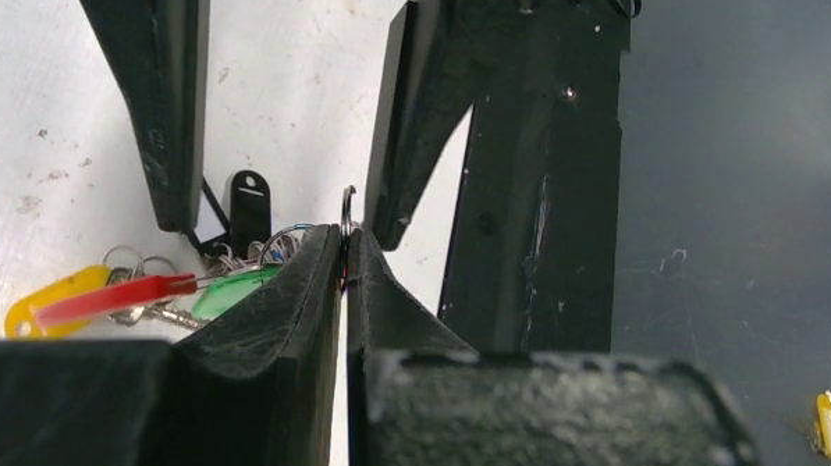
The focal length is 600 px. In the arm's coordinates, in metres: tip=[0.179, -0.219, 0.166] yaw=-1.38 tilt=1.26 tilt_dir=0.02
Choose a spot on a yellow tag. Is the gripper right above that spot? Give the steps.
Yellow tag: at (85, 281)
Spot straight below the gripper: (200, 302)
Gap right in the picture ~ -0.052 m
Gap up in the picture ~ 0.006 m
Picture right, in the arm's axes = (cos(yaw), sin(yaw)) = (cos(-1.38), sin(-1.38)) = (0.190, -0.982)
Picture up, in the arm's axes = (-sin(yaw), cos(yaw)) = (0.982, 0.190)
Move = gap right * picture right + gap up * picture up = -0.052 * (0.190, -0.982) + 0.006 * (0.982, 0.190) = (-0.004, 0.052) m
Target = tip + move = (0.179, -0.219) + (-0.004, 0.052) = (0.175, -0.167) m
Length of the move = sqrt((-0.004)**2 + 0.052**2) = 0.052 m
Lined up (within 0.02 m)? 0.052 >= 0.02, so no
